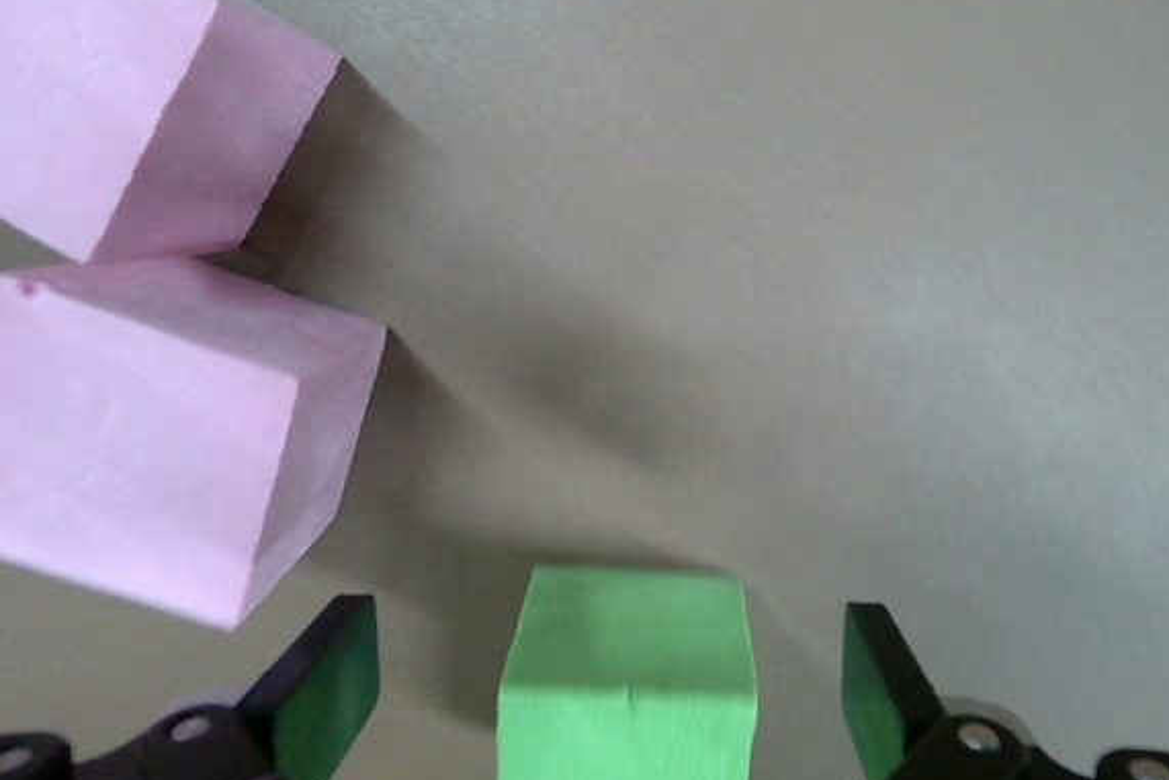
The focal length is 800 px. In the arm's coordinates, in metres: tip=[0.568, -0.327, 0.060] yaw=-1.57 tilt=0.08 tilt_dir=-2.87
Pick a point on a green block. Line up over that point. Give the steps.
Green block: pixel (627, 703)
Spot straight below the gripper: (620, 518)
Offset right in the picture ≈ 0.003 m
Offset up in the picture ≈ -0.019 m
Picture right, in the arm's axes = (cos(yaw), sin(yaw)) = (cos(-1.57), sin(-1.57)) = (0.001, -1.000)
Picture up, in the arm's axes = (-sin(yaw), cos(yaw)) = (1.000, 0.001)
Move = offset right × picture right + offset up × picture up = 0.003 × (0.001, -1.000) + (-0.019) × (1.000, 0.001) = (-0.019, -0.003) m
New position = tip + move = (0.568, -0.327) + (-0.019, -0.003) = (0.549, -0.330) m
Length of the move = √((-0.019)² + (-0.003)²) = 0.019 m
Lined up to begin with (within 0.02 m)? 0.019 < 0.02, so yes
